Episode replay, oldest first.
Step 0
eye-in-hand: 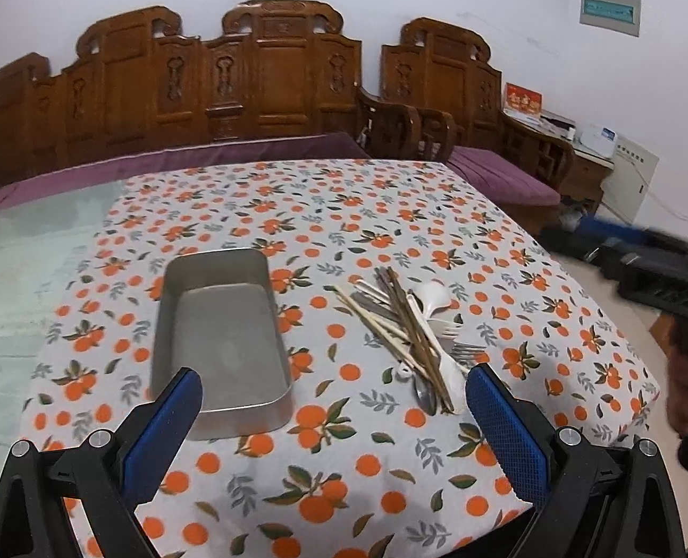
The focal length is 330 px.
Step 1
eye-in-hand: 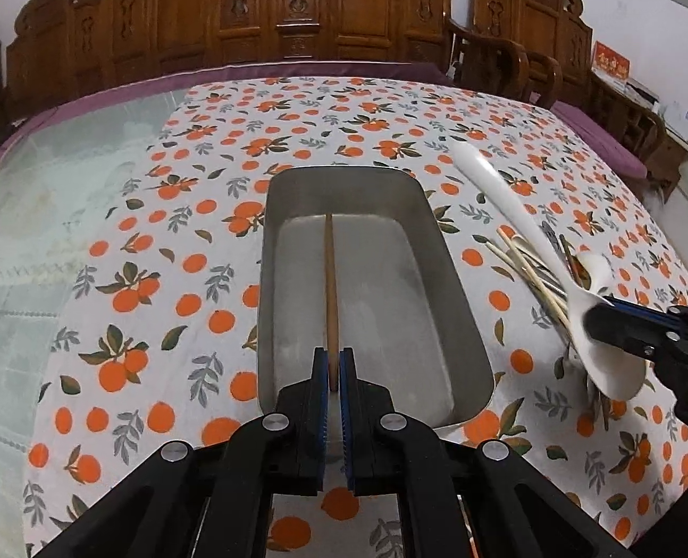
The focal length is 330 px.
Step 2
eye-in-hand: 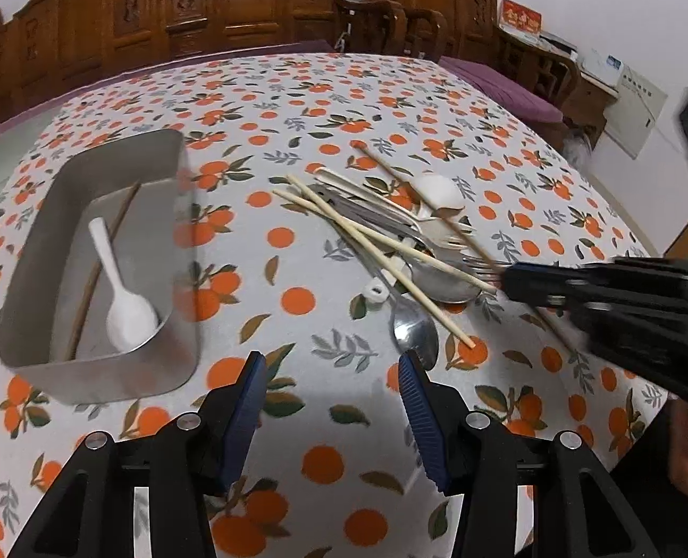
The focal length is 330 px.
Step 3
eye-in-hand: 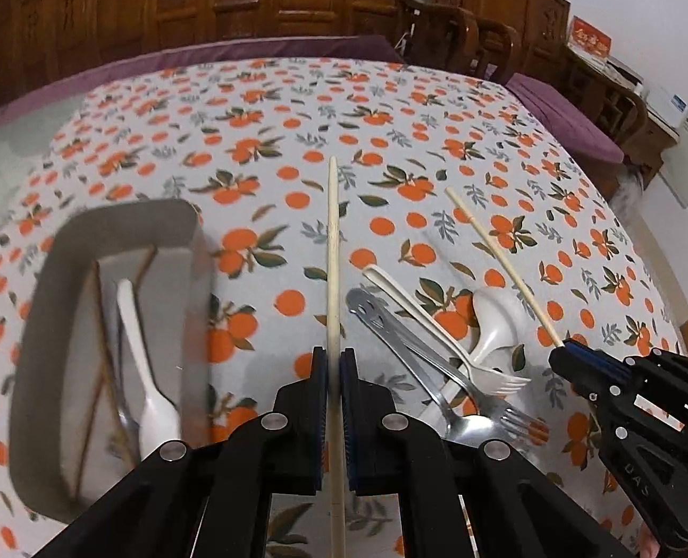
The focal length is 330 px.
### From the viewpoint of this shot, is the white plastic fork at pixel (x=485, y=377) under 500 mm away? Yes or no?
Yes.

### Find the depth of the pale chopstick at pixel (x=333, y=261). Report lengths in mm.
154

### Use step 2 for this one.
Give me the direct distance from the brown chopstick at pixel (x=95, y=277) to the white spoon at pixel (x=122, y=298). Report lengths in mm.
43

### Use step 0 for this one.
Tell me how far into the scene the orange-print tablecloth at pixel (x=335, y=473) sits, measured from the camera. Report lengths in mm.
240

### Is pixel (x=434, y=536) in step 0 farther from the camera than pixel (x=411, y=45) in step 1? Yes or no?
No.

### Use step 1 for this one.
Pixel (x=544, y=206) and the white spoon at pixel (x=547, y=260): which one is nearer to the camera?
white spoon at pixel (x=547, y=260)

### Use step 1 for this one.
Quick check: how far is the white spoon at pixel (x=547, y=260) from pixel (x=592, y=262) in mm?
213

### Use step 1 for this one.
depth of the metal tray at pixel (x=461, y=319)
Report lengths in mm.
197

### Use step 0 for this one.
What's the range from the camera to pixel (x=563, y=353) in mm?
363

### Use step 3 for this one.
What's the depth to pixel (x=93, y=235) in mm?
199

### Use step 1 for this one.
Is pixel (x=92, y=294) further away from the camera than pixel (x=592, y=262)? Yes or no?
No.

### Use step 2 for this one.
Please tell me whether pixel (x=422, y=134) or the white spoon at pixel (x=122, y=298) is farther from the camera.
pixel (x=422, y=134)

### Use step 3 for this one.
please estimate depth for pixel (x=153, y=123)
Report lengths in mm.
339

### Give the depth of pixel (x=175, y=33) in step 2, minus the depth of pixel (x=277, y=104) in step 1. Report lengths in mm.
367

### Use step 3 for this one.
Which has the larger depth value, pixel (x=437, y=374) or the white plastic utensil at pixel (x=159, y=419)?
pixel (x=437, y=374)

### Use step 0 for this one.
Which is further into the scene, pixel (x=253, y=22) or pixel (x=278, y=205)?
pixel (x=253, y=22)

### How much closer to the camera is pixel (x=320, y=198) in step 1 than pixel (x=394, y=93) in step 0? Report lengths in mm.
1051

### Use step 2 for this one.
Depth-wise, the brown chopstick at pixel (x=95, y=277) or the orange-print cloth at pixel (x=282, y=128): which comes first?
brown chopstick

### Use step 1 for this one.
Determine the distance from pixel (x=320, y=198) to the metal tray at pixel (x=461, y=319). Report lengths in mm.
160

